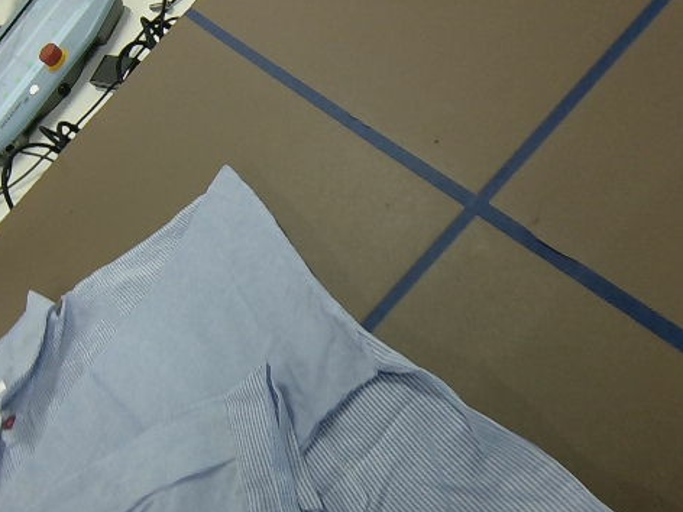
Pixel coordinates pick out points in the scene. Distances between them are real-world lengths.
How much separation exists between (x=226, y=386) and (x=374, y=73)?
0.262 metres

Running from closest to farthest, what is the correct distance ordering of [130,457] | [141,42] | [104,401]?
1. [130,457]
2. [104,401]
3. [141,42]

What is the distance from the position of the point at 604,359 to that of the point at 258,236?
24.9 centimetres

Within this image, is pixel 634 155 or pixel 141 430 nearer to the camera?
pixel 634 155

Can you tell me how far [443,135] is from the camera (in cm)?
46.4

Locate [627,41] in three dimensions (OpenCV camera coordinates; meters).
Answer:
(0.178, -0.134, 0.433)

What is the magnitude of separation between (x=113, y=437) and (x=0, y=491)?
0.115 meters

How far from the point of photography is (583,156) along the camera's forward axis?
0.410 meters

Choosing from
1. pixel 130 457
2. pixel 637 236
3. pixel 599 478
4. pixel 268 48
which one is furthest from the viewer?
pixel 268 48

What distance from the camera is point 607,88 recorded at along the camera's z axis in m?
0.424

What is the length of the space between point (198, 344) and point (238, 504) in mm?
122

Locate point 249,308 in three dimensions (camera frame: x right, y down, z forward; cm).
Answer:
(-6.4, 3.7, 46.4)

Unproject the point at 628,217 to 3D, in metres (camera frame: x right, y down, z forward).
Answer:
(0.159, -0.021, 0.381)

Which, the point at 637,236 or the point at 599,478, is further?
the point at 637,236

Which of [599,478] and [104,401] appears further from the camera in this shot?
[104,401]

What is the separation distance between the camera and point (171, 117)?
2.001 ft

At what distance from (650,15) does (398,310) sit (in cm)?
24.3

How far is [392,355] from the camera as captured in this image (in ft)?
1.297

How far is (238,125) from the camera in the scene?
564mm

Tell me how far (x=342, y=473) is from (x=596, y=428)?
141 mm

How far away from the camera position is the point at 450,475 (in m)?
0.356

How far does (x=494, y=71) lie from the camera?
0.469 m

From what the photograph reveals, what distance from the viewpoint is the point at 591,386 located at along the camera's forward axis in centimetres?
34.9
